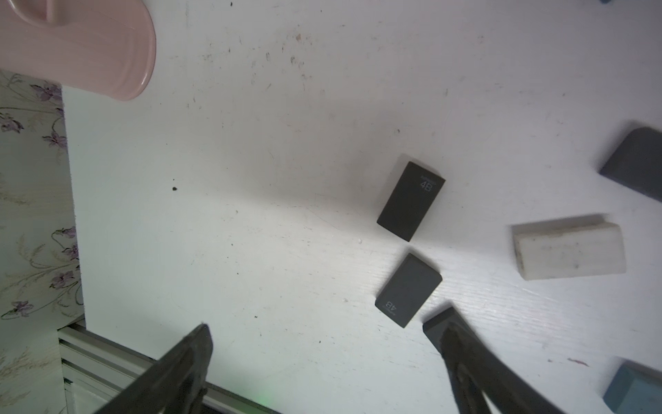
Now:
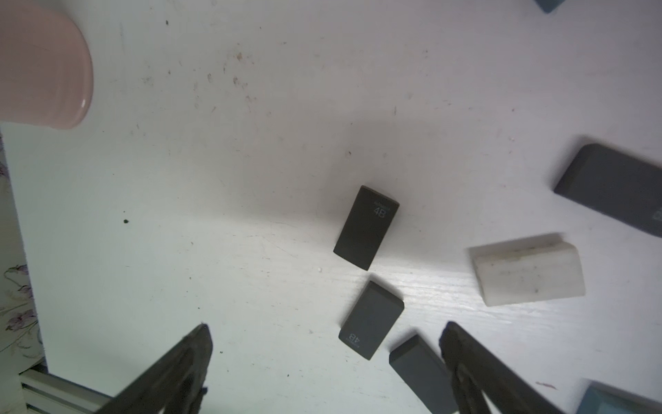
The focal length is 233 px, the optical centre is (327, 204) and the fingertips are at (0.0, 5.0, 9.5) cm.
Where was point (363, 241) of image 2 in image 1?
[406, 215]
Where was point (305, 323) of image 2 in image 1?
[341, 292]
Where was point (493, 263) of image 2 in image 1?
[534, 238]
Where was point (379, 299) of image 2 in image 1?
[417, 271]
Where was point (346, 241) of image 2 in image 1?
[390, 213]
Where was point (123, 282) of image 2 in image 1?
[165, 247]
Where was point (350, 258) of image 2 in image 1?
[392, 230]
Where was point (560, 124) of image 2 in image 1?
[610, 109]
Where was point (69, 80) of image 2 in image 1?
[136, 55]
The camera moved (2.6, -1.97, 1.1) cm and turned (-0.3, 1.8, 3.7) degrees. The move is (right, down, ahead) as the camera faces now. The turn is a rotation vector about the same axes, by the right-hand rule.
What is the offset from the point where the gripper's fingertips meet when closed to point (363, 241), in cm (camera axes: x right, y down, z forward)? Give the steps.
In image 1: (406, 215)
Lens distortion: small
Without the rotation = (406, 215) rotated by (0.3, -1.8, -3.7) degrees = (398, 209)
Shift in x = 398 − 363 = 35 px
Pixels from centre = 398 − 327 = 71 px
Depth = (focal length × move right − pixels from centre × move ahead) / shift = (233 × 2.6 − 71 × 1.1) / 35 = (605.8 − 78.1) / 35 = 527.7 / 35 = 15.1 cm
Right of the camera = (x − centre x) × depth / focal length = (363 − 327) × 15.1 / 233 = 2.3 cm
Down from the camera = (y − centre y) × depth / focal length = (241 − 204) × 15.1 / 233 = 2.4 cm
Offset = (right, down, depth) − fingertips = (2.3, 2.4, 15.1) − (0.0, 5.0, 9.5) = (2.3, -2.6, 5.6) cm
Between the fingers? no
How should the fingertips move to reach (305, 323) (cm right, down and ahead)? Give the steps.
In image 1: (341, 292)
Lens distortion: small
Without the rotation = (341, 292) rotated by (0.3, -1.8, -3.7) degrees = (339, 290)
Shift in x = 339 − 305 = 34 px
Pixels from centre = 339 − 327 = 12 px
Depth = (focal length × move right − pixels from centre × move ahead) / shift = (233 × 2.6 − 12 × 1.1) / 34 = (605.8 − 13.2) / 34 = 592.6 / 34 = 17.4 cm
Right of the camera ≈ -1.6 cm
Down from the camera ≈ 8.3 cm
Offset = (right, down, depth) − fingertips = (-1.6, 8.3, 17.4) − (0.0, 5.0, 9.5) = (-1.6, 3.3, 7.9) cm
Between the fingers? no
